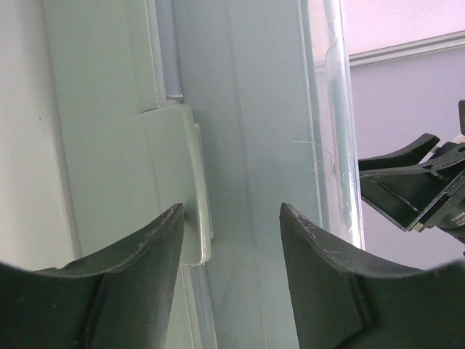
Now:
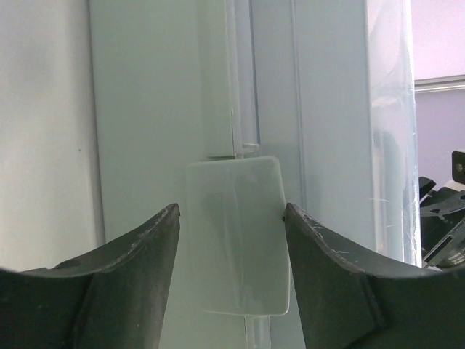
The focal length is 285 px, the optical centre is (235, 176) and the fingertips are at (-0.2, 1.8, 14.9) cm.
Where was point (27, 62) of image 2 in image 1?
out of view
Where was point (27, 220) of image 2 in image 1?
out of view
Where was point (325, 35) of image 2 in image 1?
out of view
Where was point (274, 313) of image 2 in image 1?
[193, 263]
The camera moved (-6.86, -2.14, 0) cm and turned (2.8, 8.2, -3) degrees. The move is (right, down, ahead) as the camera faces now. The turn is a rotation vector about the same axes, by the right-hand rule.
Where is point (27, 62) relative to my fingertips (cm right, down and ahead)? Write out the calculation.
Match in image 1: out of view, so can't triangulate
Depth: about 15.1 cm
Right of the camera: about -11.2 cm
Down from the camera: about -6.1 cm
Offset = (right, down, depth) - fingertips = (-11.2, -6.1, 15.1) - (-0.2, 1.8, 14.9) = (-11.0, -7.9, 0.2) cm
If I closed now, would that point be between the fingertips? no
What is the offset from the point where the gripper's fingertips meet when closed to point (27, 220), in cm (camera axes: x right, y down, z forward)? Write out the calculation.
Match in image 1: out of view, so can't triangulate
Depth: about 14.6 cm
Right of the camera: about -10.8 cm
Down from the camera: about 2.3 cm
Offset = (right, down, depth) - fingertips = (-10.8, 2.3, 14.6) - (-0.2, 1.8, 14.9) = (-10.6, 0.5, -0.3) cm
If I closed now, would that point be between the fingertips? no
